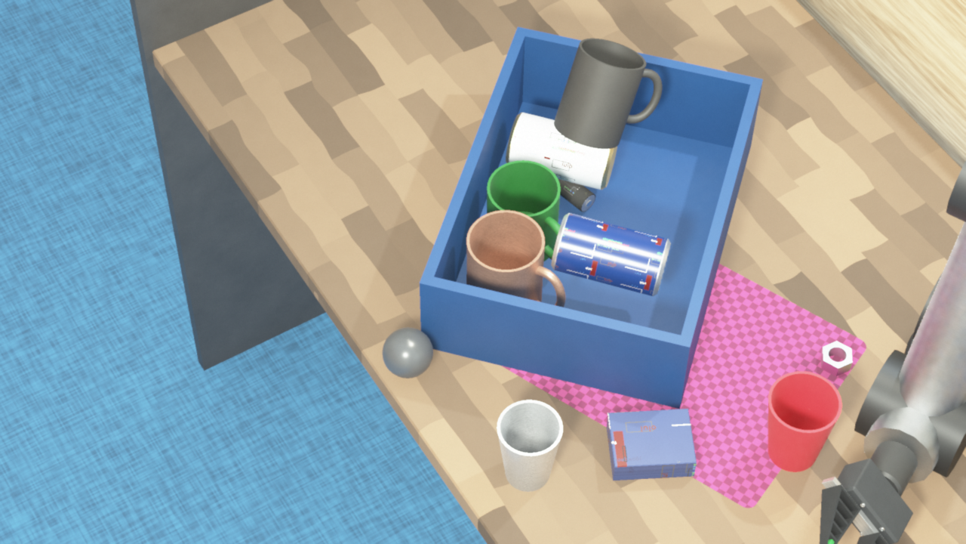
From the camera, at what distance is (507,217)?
2.198 meters

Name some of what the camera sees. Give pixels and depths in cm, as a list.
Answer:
- mug (509, 251): 224.7 cm

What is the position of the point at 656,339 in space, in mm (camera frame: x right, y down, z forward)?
(185, 72, 2084)

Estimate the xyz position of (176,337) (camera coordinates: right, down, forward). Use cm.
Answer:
(-48.4, 10.3, 310.0)

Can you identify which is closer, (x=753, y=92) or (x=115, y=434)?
(x=753, y=92)

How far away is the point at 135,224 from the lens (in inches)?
127.42

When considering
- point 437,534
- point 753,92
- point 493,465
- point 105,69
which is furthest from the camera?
point 105,69

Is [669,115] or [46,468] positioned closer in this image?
[669,115]

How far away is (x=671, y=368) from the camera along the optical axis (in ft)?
6.949

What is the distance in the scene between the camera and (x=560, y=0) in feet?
8.379

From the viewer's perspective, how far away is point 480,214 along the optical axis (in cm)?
233.0

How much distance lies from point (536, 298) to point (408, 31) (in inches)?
18.94

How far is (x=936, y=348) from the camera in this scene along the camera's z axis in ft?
6.585

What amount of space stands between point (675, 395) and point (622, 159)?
0.360 metres

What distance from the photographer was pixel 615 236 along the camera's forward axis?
84.88 inches

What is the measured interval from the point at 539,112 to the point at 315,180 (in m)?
0.293

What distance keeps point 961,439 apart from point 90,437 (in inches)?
56.91

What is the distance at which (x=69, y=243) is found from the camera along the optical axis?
10.534 ft
